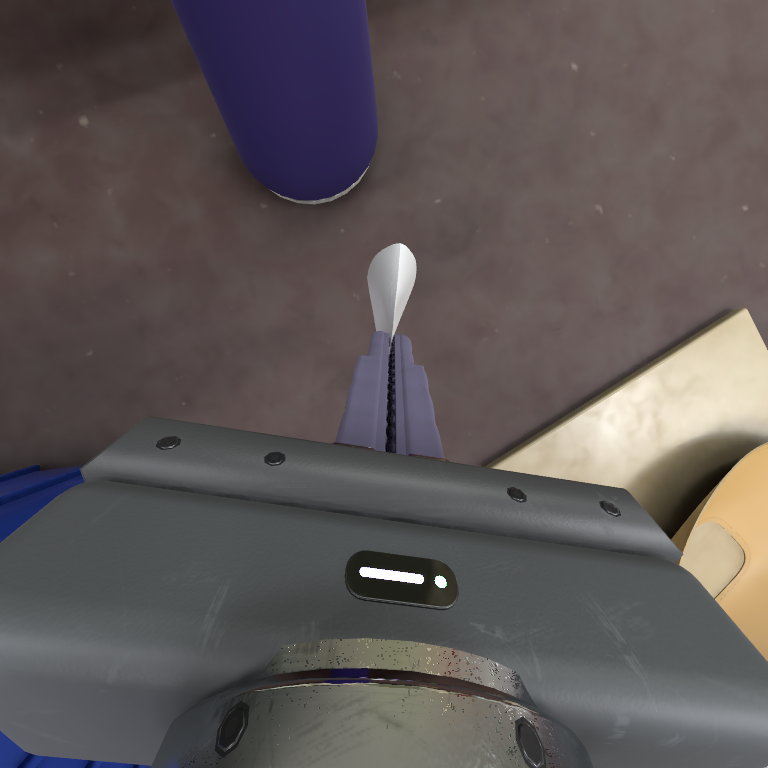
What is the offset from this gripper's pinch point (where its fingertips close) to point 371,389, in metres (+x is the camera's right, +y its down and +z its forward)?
(-0.008, 0.025, -0.078)

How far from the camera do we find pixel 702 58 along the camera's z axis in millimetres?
286

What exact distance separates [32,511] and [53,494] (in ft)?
0.069

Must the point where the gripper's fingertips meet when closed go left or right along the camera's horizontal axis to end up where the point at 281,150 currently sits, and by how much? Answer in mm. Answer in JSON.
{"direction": "left", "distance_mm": 74}

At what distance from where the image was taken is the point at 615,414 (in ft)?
0.952

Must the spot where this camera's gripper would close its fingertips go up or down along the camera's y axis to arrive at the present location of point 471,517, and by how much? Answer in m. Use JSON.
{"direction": "down", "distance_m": 0.052}

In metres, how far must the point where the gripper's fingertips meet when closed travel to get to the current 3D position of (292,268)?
0.139

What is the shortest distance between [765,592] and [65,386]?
68.6cm

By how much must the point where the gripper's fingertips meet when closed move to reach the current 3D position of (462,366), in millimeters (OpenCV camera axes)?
(72, 6, 85)

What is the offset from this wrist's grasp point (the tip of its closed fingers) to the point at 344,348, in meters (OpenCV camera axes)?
(-0.040, -0.010, 0.079)

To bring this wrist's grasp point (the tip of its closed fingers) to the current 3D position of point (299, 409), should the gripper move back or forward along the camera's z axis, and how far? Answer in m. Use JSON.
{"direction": "forward", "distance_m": 0.080}

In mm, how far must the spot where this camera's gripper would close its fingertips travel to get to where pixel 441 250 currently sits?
137

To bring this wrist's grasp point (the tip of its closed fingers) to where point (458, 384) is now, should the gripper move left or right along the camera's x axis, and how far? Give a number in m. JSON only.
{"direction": "right", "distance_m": 0.068}

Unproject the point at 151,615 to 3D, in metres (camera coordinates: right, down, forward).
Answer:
(-0.032, 0.031, 0.042)

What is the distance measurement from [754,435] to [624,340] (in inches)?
6.16

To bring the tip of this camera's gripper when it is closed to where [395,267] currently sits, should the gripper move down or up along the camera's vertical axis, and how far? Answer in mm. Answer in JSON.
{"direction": "up", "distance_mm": 49}

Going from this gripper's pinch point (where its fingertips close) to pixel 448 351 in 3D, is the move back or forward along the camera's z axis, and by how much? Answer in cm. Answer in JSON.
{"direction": "forward", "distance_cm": 8.4}

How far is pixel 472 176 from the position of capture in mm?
282

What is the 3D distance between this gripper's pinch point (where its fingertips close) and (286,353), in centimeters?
12.1

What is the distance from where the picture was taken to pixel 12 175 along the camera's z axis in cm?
26.3
